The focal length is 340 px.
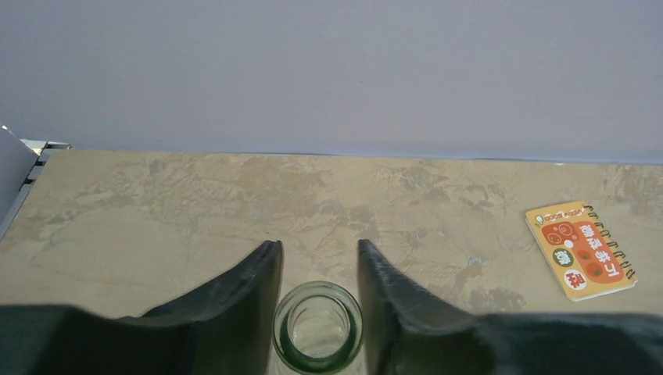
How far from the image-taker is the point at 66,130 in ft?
1.446

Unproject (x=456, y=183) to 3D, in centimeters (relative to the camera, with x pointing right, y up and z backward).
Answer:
(15.6, 1.0, -43.5)

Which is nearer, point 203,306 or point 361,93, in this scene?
point 203,306

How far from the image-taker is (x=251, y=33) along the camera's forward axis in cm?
30.9

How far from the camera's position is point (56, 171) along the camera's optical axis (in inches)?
17.49

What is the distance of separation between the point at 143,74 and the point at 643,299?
1.938 ft

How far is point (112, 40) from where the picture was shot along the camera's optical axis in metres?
0.320

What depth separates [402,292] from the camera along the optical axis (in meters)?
0.085

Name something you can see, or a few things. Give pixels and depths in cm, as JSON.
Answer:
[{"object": "orange notebook", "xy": [580, 251], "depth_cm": 37.8}]

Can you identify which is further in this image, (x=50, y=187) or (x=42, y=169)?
(x=42, y=169)

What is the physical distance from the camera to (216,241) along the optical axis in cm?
39.4

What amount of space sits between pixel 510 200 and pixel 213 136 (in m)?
0.391

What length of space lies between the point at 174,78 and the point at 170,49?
37mm

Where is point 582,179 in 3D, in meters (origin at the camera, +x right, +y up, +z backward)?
(0.325, 0.015, -0.438)

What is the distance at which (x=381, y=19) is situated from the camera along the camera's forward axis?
0.293 m

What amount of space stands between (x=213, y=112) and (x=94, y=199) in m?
0.191

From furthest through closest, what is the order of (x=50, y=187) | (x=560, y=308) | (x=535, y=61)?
(x=50, y=187) → (x=560, y=308) → (x=535, y=61)

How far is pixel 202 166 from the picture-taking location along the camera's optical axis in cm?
44.7
